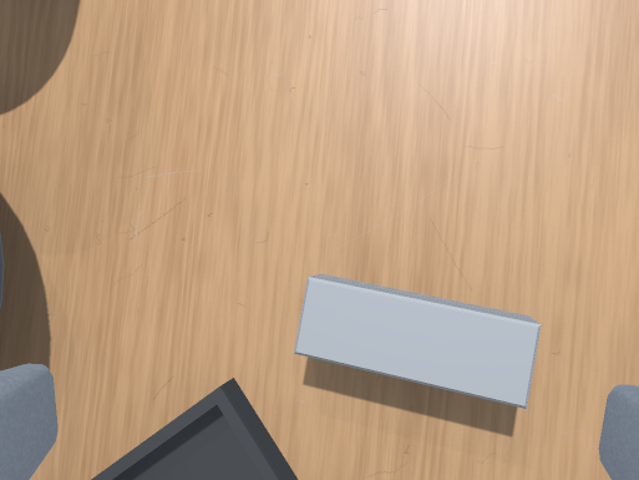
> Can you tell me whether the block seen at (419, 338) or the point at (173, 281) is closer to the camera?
block seen at (419, 338)
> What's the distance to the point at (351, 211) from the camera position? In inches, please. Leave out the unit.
7.0
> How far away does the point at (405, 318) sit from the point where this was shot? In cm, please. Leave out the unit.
15.1
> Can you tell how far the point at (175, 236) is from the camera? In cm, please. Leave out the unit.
19.4
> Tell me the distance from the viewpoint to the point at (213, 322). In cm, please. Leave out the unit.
18.9
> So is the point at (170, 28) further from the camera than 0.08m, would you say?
yes
